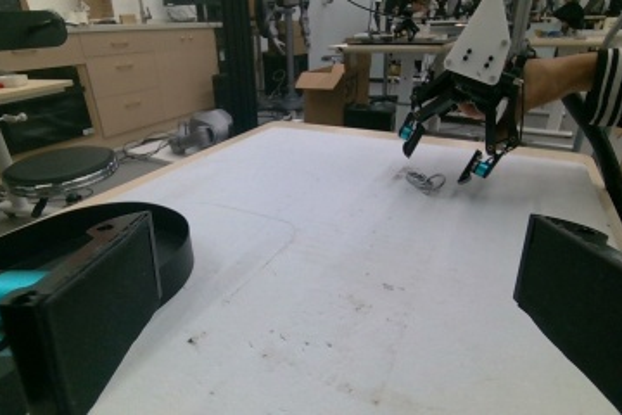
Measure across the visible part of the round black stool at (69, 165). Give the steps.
True span: about 30.7 cm
Edge pixels: (18, 194), (102, 147)
Span in the image = sqrt((102 - 18)^2 + (194 - 147)^2) = 96 px
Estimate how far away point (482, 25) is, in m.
0.35
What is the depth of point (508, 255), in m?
0.32
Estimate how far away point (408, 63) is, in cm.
194.9
